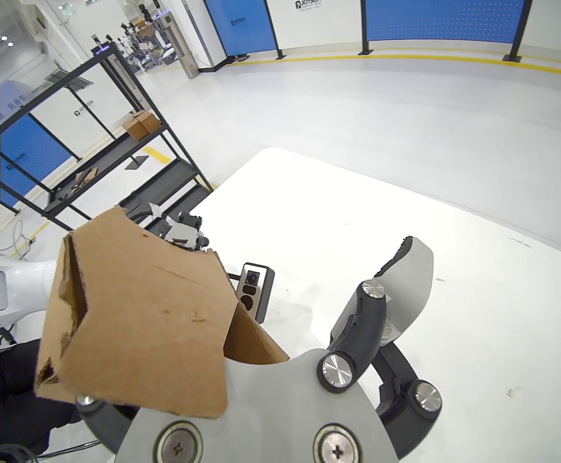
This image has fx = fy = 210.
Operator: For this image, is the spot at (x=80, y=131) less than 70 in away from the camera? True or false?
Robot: False.
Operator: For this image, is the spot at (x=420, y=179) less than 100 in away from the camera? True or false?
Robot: True.
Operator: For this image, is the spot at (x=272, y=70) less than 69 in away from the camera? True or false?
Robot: False.
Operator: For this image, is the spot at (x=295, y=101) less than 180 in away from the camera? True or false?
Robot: True.
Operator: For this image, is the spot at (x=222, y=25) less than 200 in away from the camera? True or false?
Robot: True.
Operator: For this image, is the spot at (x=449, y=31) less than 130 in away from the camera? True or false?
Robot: True.
